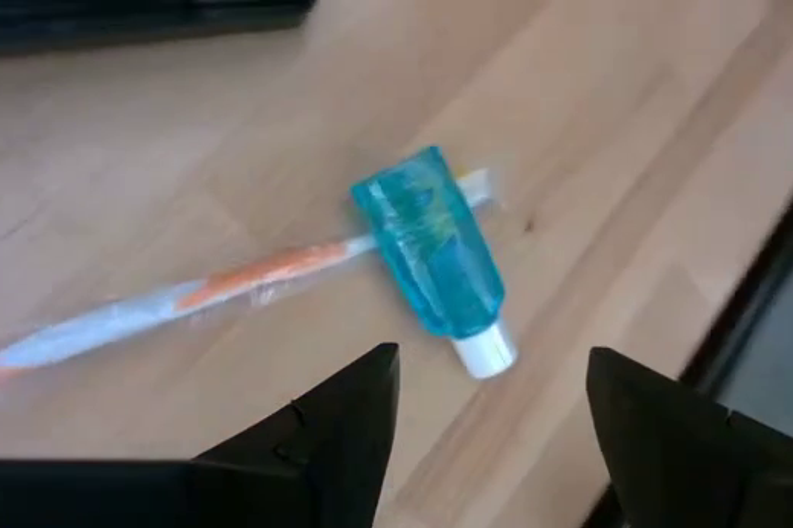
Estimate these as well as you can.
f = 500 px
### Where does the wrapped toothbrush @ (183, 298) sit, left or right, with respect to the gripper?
Left.

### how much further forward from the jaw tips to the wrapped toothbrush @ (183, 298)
63 mm.

